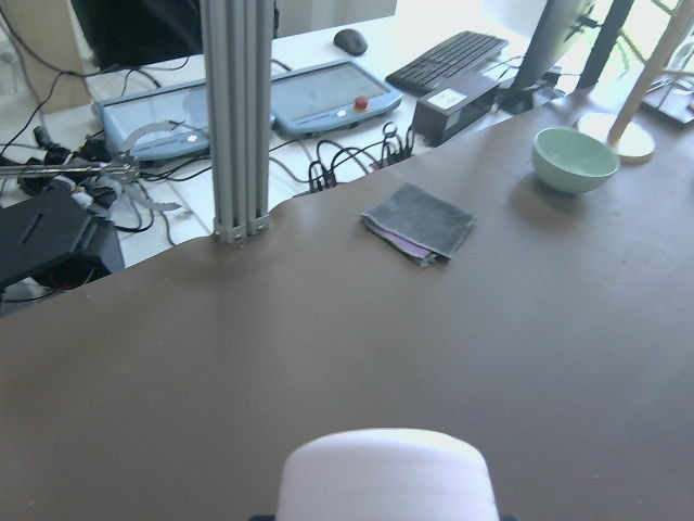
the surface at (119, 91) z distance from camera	135.4cm.
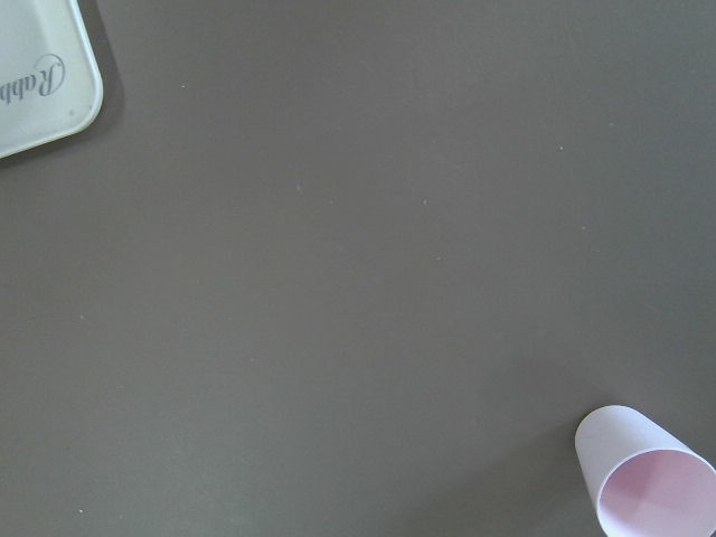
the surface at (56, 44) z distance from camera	38.0cm.
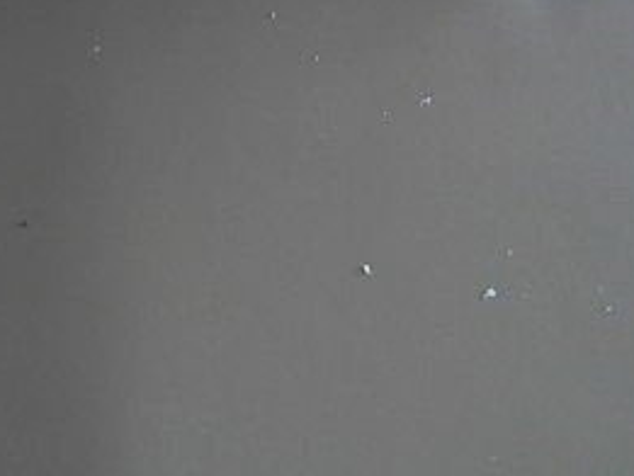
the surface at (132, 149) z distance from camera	34.0cm.
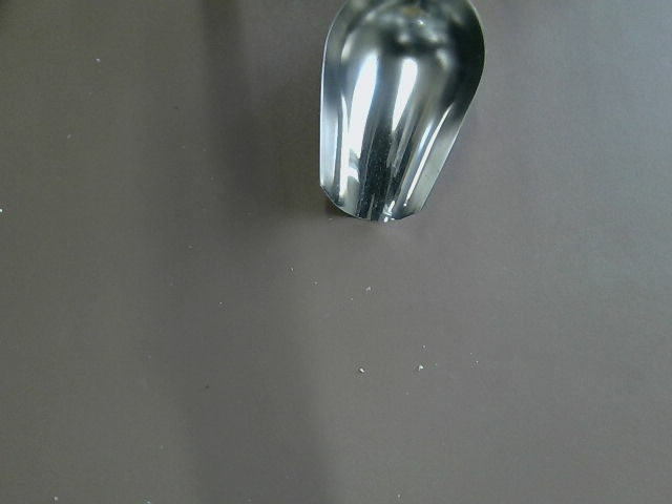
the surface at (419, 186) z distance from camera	30.5cm.
